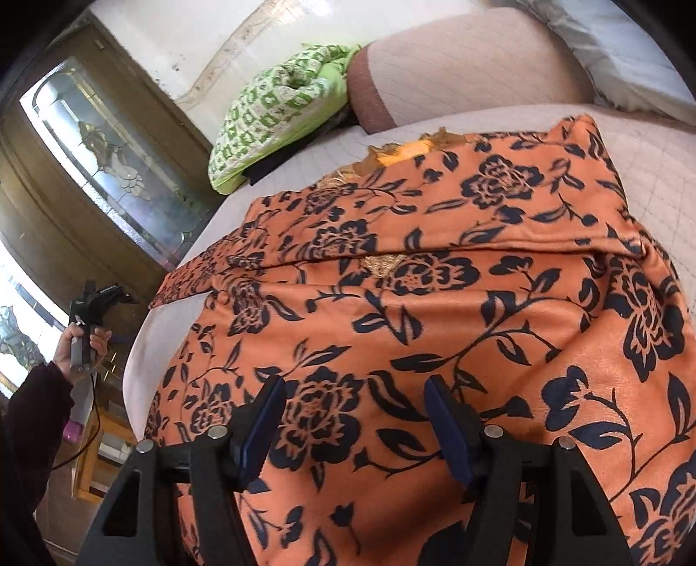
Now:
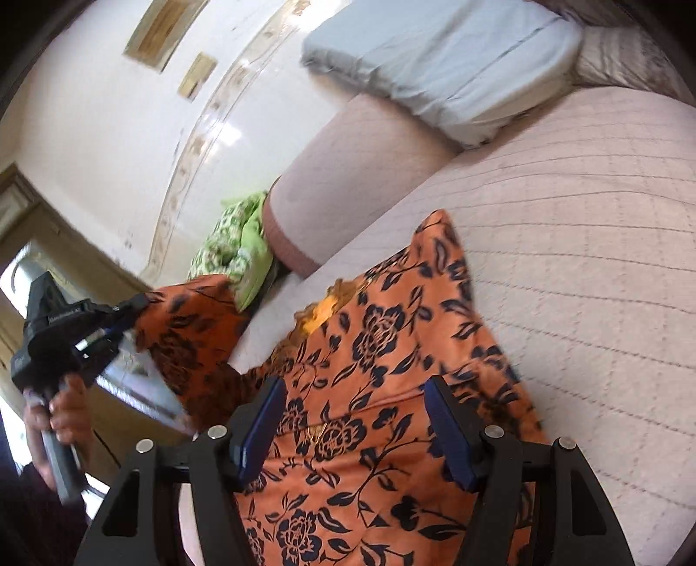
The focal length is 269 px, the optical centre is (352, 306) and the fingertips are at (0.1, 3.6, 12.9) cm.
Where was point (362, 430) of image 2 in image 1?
[472, 273]
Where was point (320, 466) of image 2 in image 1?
[398, 303]
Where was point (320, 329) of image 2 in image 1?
[410, 161]
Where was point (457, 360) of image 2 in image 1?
[625, 229]
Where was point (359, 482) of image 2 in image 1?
[460, 341]
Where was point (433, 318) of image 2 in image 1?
[587, 189]
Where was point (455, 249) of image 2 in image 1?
[605, 151]
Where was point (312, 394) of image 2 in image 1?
[389, 217]
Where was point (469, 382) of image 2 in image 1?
[636, 259]
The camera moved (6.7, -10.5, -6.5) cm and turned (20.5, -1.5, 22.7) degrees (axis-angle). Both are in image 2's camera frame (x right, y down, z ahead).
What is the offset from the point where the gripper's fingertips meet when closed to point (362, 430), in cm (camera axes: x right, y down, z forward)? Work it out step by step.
In image 1: (472, 273)
Lens distortion: small
With the camera's turn undone = (472, 273) rotated by (-20.5, 1.5, -22.7) degrees = (476, 322)
Disparity in x = 476 − 362 = 114 px
Pixels from centre = 476 − 352 = 124 px
Depth = (focal length × move right − pixels from centre × move ahead) / disparity = (269 × 6.7 − 124 × (-6.5)) / 114 = (1802.3 − (-806)) / 114 = 2608.3 / 114 = 22.9 cm
Right of the camera ≈ 0.9 cm
Down from the camera ≈ 11.4 cm
Offset = (right, down, depth) − fingertips = (0.9, 11.4, 22.9) − (0.1, 3.6, 12.9) = (0.8, 7.8, 10.0) cm
Would closing now pinch that exact spot? no
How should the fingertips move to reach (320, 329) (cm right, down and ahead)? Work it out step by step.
In image 1: (410, 161)
Lens distortion: too large to triangulate
Depth ≈ 35.9 cm
Right of the camera = (x − centre x) × depth / focal length = (320 − 352) × 35.9 / 269 = -4.3 cm
Down from the camera = (y − centre y) × depth / focal length = (329 − 306) × 35.9 / 269 = 3.1 cm
Offset = (right, down, depth) − fingertips = (-4.3, 3.1, 35.9) − (0.1, 3.6, 12.9) = (-4.4, -0.5, 23.0) cm
Would closing now pinch that exact spot? no
